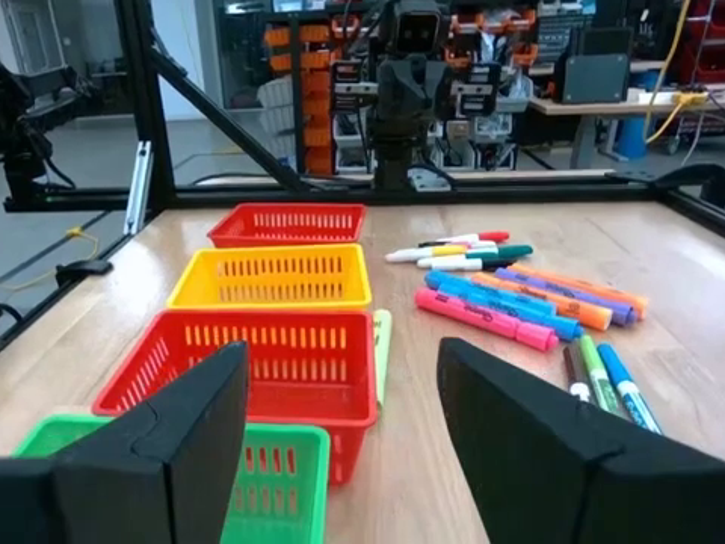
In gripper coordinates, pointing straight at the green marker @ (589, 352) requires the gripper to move down.
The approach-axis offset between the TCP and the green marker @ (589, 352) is 8.4 inches.
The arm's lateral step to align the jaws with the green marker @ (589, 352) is 8.0 inches to the right.
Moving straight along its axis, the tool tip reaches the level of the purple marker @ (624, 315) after 10.2 inches.
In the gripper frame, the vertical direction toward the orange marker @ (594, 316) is down.
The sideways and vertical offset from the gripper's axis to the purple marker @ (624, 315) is 10.1 inches to the right and 4.4 inches down.
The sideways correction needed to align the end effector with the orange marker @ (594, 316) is 9.2 inches to the right.
